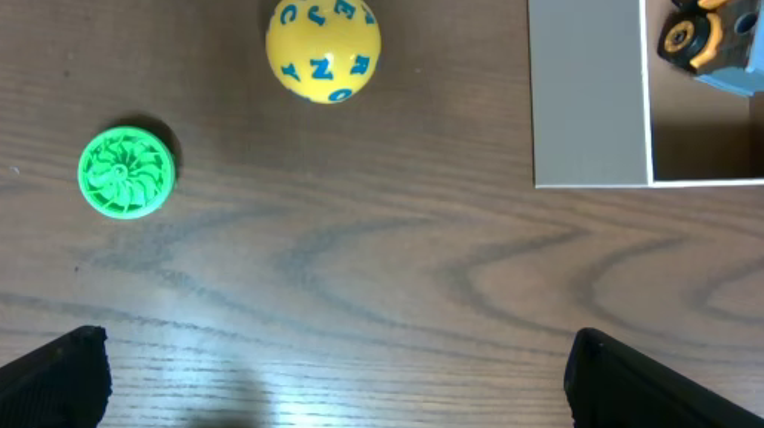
Question: If a sideways scanning beam hits the ball after the green disc, is it travelling toward the left or right?
Answer: right

Question: Suppose the picture is rotated 180 degrees. Which side of the gripper would the green disc then be on, right or left?
Answer: right

